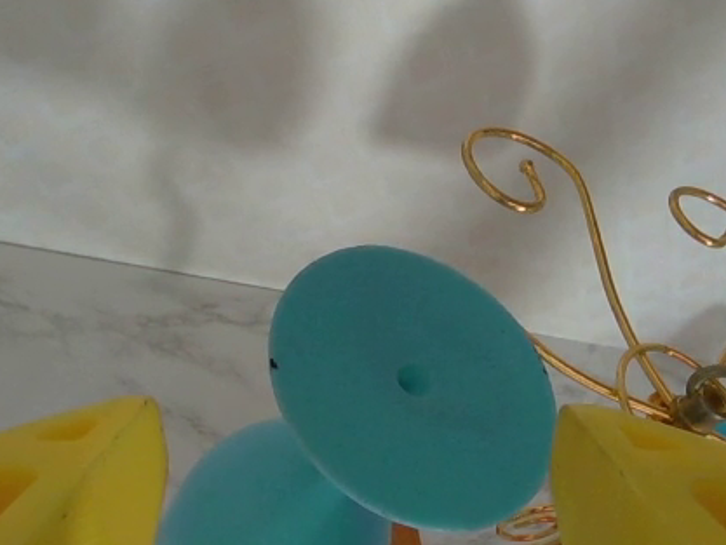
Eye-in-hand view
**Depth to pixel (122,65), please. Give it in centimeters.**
About 43.6cm

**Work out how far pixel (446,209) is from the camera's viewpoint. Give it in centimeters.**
About 57.7cm

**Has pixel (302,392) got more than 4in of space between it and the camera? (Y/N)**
Y

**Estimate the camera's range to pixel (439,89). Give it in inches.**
About 18.9in

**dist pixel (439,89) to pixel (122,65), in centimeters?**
About 21.7cm

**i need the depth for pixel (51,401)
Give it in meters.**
About 0.481m

